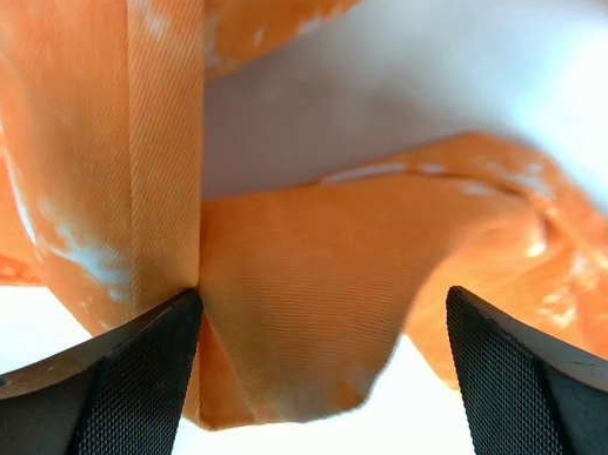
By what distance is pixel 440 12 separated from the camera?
0.632 ft

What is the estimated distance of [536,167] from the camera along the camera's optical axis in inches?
9.21

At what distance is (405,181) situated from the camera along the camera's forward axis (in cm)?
21.2

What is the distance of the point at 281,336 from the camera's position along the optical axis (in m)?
0.157

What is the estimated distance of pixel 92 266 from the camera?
137 millimetres

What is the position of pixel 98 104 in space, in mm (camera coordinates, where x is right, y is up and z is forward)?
(-52, 31, 119)

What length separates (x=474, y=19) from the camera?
19.7cm

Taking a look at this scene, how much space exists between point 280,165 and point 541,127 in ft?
0.447

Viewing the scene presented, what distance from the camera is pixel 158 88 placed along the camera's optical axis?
0.116 meters

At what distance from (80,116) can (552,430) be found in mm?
128

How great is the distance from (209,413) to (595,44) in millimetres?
239

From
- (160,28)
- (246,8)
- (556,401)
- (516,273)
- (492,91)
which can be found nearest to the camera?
(556,401)

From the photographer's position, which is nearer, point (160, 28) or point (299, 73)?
point (160, 28)

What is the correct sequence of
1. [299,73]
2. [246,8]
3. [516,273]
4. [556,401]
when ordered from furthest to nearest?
[516,273], [299,73], [246,8], [556,401]

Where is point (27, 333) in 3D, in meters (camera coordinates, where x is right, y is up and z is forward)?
(-0.127, -0.049, 0.213)

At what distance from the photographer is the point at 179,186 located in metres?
0.128

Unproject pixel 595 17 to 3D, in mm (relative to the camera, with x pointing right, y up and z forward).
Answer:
(137, 99, 211)

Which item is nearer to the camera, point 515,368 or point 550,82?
point 515,368

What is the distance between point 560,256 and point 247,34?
0.204 meters

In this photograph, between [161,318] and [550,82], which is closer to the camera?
[161,318]

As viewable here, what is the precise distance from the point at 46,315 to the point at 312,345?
0.431 ft

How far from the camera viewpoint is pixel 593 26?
21.3cm

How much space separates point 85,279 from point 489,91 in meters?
0.188
